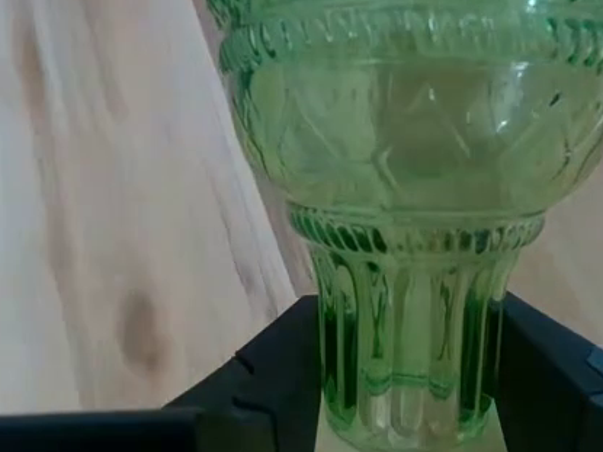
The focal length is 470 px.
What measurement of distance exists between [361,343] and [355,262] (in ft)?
0.048

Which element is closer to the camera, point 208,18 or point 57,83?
point 208,18

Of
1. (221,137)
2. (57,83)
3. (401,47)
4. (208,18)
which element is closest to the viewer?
(401,47)

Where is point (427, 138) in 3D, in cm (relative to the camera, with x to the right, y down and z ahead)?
(1.8, -1.2, 6.4)

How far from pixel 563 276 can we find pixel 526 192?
9.9cm

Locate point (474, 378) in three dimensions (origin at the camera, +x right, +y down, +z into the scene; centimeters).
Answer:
(3.1, 2.8, 8.2)

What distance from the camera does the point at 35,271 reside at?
0.225 m

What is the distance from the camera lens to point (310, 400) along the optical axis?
2.86 inches

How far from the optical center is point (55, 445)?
37 millimetres

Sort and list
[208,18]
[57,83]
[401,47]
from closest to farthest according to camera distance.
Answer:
[401,47], [208,18], [57,83]

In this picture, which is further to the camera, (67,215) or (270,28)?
(67,215)

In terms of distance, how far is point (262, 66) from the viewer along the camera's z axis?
7.0cm

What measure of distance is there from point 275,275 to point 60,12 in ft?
0.689

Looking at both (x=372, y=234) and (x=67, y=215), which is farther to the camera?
(x=67, y=215)

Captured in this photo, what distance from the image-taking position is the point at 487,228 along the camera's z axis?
0.069 m

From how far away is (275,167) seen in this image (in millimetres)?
75

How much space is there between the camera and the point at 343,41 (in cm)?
6.3

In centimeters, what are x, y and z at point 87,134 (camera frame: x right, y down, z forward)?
(-10.3, -4.4, 24.2)

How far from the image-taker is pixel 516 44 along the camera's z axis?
60 millimetres

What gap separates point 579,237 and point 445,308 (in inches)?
4.08

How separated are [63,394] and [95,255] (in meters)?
0.058

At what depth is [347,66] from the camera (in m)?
0.064
